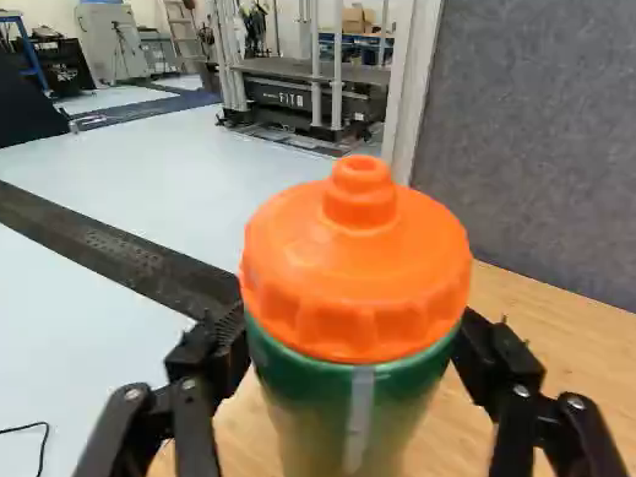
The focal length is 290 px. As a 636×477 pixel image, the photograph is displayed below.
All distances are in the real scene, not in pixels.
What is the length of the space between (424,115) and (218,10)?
287.4 cm

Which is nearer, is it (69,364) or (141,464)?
(141,464)

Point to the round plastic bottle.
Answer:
(349,438)

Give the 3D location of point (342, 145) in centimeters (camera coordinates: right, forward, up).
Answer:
(23.2, 272.4, 86.7)

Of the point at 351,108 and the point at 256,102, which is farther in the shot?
the point at 256,102

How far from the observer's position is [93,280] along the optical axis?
142.6 cm

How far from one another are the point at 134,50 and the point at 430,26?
6162 millimetres

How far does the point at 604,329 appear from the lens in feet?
0.933

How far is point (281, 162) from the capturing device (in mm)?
2540

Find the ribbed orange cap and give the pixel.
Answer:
(354, 272)

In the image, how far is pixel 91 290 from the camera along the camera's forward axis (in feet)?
4.515

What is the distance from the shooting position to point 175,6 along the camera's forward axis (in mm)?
5445

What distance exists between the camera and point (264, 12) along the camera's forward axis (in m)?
5.323

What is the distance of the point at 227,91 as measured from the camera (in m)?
2.812

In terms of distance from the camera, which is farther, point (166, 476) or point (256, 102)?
point (256, 102)

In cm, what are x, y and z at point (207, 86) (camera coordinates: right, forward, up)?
(-110.2, 310.9, 153.6)

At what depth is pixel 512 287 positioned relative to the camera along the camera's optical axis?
0.342 metres

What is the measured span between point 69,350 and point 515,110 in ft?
4.863

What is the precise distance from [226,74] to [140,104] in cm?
204.5
